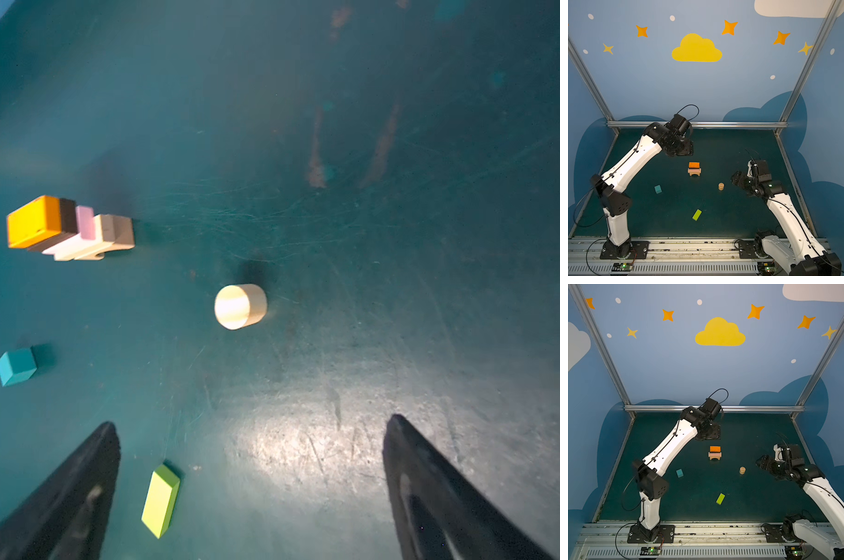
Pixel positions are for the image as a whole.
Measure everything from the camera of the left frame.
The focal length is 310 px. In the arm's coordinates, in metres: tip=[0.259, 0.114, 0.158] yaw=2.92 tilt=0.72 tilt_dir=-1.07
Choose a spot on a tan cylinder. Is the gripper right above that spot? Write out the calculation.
Tan cylinder: at (239, 306)
Where the gripper would land: (344, 343)
Gap right in the picture ≈ -0.067 m
Gap up in the picture ≈ 0.024 m
Picture right, in the arm's axes = (cos(yaw), sin(yaw)) = (cos(2.92), sin(2.92)) = (-0.976, 0.220)
Picture up, in the arm's axes = (-sin(yaw), cos(yaw)) = (-0.220, -0.976)
Move = gap right × picture right + gap up × picture up = -0.067 × (-0.976, 0.220) + 0.024 × (-0.220, -0.976) = (0.060, -0.038) m
New position = tip + move = (0.259, 0.114) + (0.060, -0.038) = (0.319, 0.076) m
Length of the move = √(0.060² + (-0.038)²) = 0.071 m
Lined up (within 0.02 m)? 0.071 ≥ 0.02, so no
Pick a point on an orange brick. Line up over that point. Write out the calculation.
Orange brick: at (33, 222)
Where the gripper would land: (344, 343)
Gap right in the picture ≈ -0.230 m
Gap up in the picture ≈ 0.087 m
Picture right, in the arm's axes = (cos(yaw), sin(yaw)) = (cos(2.92), sin(2.92)) = (-0.976, 0.220)
Picture up, in the arm's axes = (-sin(yaw), cos(yaw)) = (-0.220, -0.976)
Move = gap right × picture right + gap up × picture up = -0.230 × (-0.976, 0.220) + 0.087 × (-0.220, -0.976) = (0.205, -0.136) m
New position = tip + move = (0.259, 0.114) + (0.205, -0.136) = (0.464, -0.022) m
Length of the move = √(0.205² + (-0.136)²) = 0.246 m
Lined up before the move (within 0.02 m)? 0.246 ≥ 0.02, so no
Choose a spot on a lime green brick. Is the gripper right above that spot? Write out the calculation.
Lime green brick: at (161, 499)
Where the gripper would land: (344, 343)
Gap right in the picture ≈ -0.166 m
Gap up in the picture ≈ -0.148 m
Picture right, in the arm's axes = (cos(yaw), sin(yaw)) = (cos(2.92), sin(2.92)) = (-0.976, 0.220)
Picture up, in the arm's axes = (-sin(yaw), cos(yaw)) = (-0.220, -0.976)
Move = gap right × picture right + gap up × picture up = -0.166 × (-0.976, 0.220) + (-0.148) × (-0.220, -0.976) = (0.195, 0.108) m
New position = tip + move = (0.259, 0.114) + (0.195, 0.108) = (0.454, 0.222) m
Length of the move = √(0.195² + 0.108²) = 0.223 m
Lined up (within 0.02 m)? 0.223 ≥ 0.02, so no
